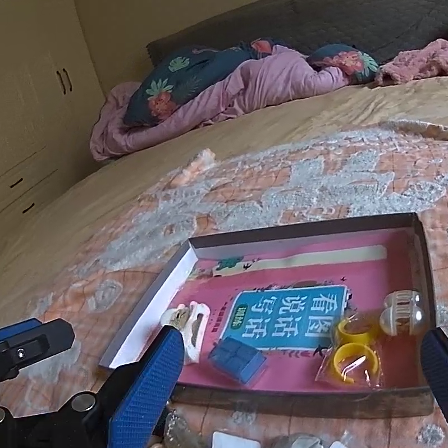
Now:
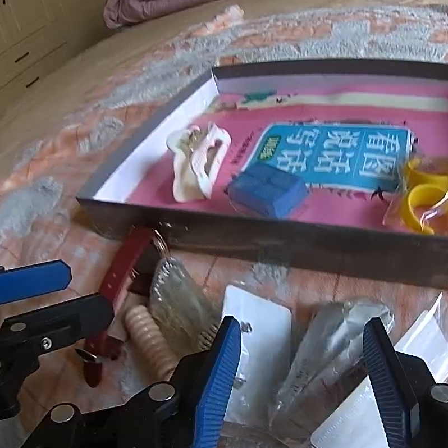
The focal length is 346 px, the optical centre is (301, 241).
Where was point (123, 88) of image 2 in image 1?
[117, 243]
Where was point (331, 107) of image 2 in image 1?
[286, 270]
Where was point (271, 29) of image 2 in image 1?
[239, 176]
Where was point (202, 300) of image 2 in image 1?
[200, 441]
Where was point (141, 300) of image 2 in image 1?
[158, 439]
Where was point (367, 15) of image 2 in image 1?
[322, 149]
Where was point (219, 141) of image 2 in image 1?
[201, 314]
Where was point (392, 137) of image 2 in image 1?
[332, 297]
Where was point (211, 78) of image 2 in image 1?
[190, 248]
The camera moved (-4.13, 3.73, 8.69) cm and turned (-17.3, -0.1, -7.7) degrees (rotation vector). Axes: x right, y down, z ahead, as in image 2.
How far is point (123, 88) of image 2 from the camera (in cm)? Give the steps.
Match in image 1: (117, 243)
Lens distortion: too large to triangulate
Estimated depth ≈ 49.8 cm
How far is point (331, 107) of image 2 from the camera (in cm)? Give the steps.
Match in image 1: (286, 270)
Lens distortion: too large to triangulate
Estimated depth ≈ 31.0 cm
